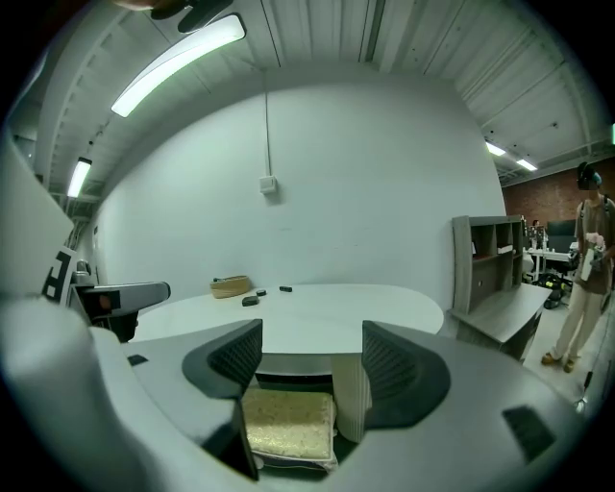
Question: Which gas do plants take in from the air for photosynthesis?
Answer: Plants take in carbon dioxide for photosynthesis.

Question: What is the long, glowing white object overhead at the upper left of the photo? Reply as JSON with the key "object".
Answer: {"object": "ceiling light"}

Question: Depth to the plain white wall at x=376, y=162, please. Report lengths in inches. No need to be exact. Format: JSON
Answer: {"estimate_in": 29}

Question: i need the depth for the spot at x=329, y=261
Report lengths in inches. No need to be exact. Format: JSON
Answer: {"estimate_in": 31}

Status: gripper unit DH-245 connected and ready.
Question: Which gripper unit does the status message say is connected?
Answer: The connected gripper unit is DH-245.

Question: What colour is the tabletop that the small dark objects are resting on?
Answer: The tabletop is white.

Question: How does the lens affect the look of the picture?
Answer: It is a wide fisheye-style view, with curved distortion and dark corners.

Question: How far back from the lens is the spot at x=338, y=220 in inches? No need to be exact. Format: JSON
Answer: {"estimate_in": 31}

